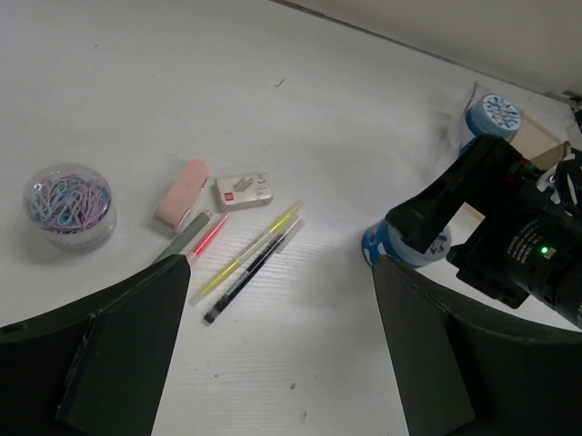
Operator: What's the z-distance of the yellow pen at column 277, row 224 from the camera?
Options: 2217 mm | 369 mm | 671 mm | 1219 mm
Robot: 369 mm
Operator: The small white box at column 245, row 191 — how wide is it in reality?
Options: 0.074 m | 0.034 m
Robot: 0.034 m
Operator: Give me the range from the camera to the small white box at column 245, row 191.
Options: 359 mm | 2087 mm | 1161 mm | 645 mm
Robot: 359 mm
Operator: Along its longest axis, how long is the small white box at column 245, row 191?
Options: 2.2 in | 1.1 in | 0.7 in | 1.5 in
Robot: 2.2 in
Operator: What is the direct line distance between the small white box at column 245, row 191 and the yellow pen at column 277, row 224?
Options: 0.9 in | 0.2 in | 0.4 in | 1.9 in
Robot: 1.9 in
